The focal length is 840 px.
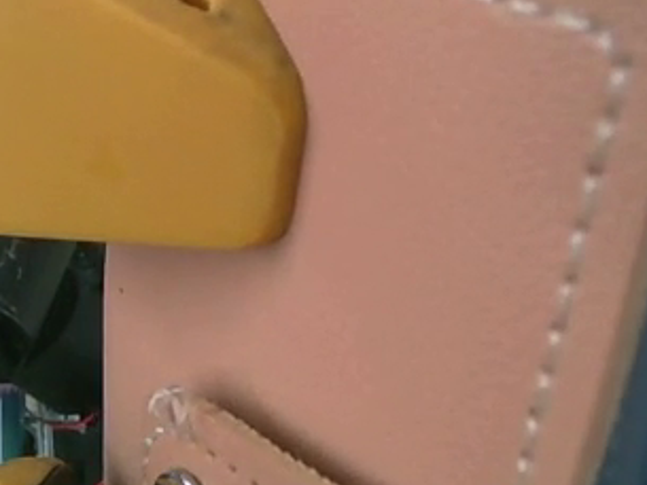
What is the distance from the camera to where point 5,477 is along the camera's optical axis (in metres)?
0.09

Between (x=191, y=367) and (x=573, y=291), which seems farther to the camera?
(x=191, y=367)

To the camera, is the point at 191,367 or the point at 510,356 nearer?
the point at 510,356

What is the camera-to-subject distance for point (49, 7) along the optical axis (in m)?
0.06

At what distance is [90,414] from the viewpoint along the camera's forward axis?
43.0 cm

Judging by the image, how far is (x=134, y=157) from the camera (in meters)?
0.06

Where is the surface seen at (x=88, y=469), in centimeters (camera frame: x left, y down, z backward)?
(11.8, 11.3, -42.2)

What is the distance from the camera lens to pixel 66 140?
0.07m

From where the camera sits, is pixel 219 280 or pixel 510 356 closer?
pixel 510 356

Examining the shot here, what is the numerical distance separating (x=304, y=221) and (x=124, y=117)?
0.02 metres

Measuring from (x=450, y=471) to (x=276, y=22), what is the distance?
0.03 metres

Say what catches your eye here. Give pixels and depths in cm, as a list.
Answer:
- tan card holder [484, 219]: 4.8 cm

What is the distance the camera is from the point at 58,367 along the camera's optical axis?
15.81 inches

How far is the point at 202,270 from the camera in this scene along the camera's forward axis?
0.07 m

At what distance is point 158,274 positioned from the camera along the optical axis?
0.08 meters

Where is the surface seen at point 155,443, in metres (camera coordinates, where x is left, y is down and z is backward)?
(0.014, 0.017, -0.072)
